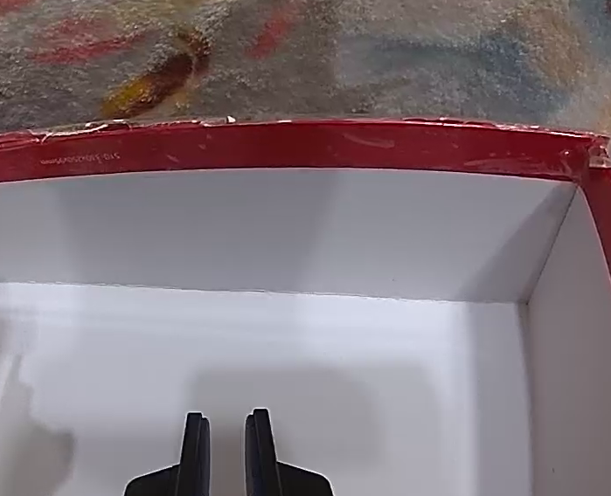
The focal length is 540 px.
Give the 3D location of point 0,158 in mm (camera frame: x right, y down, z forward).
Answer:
(-104, -33, 165)

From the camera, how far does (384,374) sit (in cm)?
19.4

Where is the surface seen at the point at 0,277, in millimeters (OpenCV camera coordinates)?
(-145, 12, 230)

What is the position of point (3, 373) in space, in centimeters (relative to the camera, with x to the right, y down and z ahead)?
(-13.2, 5.4, 20.7)

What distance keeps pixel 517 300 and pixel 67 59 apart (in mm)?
192

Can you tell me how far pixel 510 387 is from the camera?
186 mm

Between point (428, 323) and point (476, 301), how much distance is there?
0.070ft

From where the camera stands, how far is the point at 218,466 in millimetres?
178

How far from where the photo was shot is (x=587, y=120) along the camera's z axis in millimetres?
185

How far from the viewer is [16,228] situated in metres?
0.20

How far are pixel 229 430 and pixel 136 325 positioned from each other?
0.06 meters

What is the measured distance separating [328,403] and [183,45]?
136mm

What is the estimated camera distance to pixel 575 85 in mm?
172

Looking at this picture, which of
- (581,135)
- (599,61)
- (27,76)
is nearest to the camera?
(581,135)

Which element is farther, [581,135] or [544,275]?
[544,275]

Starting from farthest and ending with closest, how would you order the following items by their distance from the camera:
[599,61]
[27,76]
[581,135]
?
[27,76] → [599,61] → [581,135]

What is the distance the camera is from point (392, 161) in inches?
6.02

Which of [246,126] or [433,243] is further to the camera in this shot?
[433,243]

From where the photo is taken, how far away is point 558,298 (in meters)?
0.17

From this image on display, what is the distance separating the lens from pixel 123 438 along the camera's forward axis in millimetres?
186

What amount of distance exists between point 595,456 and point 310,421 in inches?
3.93

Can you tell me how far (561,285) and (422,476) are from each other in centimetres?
7.9

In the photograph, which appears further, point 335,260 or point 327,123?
point 335,260
